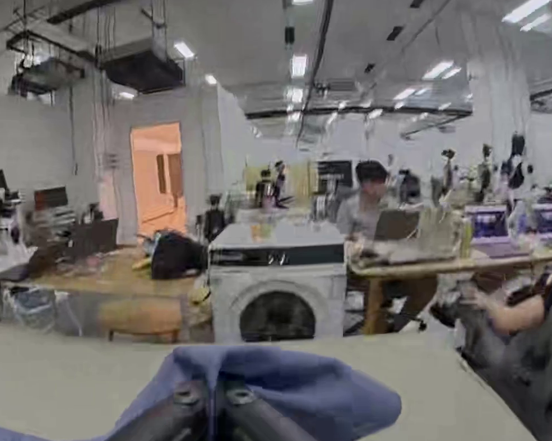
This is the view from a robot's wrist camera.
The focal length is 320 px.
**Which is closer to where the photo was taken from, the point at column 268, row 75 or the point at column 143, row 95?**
the point at column 143, row 95

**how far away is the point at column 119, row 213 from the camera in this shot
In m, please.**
about 6.09 m

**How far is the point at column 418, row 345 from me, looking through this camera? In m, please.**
about 0.98 m

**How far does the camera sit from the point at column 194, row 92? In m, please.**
about 6.02 m

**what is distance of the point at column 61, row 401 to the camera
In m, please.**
about 0.63 m

